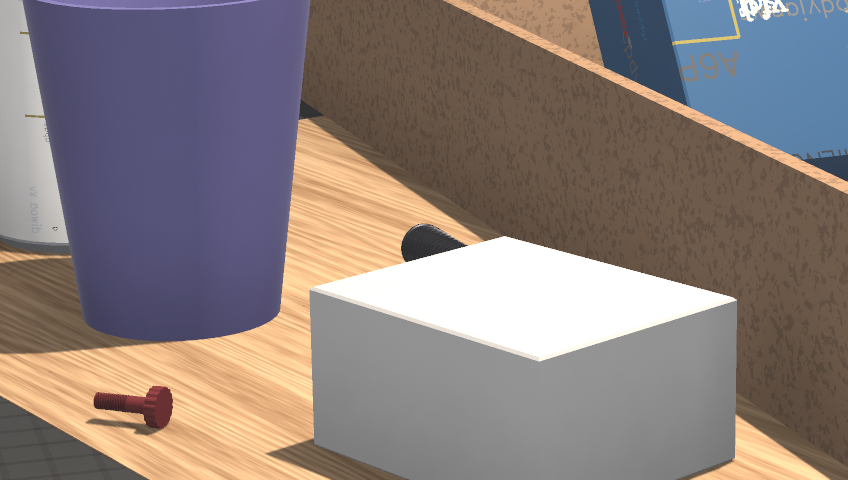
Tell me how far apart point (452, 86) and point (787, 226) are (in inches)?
10.55

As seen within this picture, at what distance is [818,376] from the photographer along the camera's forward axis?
0.728 meters

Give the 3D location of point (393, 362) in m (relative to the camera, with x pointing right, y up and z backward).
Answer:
(-0.008, -0.032, -0.708)

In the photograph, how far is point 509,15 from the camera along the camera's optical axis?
120.6 cm

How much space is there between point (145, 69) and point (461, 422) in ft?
0.574

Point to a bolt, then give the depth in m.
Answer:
[146, 406], 0.752 m

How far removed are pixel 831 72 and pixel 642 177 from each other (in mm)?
119

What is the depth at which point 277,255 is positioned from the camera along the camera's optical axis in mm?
850

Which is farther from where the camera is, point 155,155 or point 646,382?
point 155,155

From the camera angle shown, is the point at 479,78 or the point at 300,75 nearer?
the point at 300,75

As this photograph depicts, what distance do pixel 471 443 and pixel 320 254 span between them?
24.9 centimetres

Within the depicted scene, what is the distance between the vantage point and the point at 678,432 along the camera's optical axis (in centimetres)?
70.6

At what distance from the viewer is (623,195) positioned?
33.17 inches

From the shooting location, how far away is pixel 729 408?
28.29 inches

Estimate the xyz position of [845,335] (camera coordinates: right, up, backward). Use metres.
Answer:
(0.112, -0.025, -0.711)

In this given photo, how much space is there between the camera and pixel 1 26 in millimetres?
919

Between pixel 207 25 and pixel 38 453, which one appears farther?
pixel 207 25

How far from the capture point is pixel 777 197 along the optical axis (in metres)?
0.740
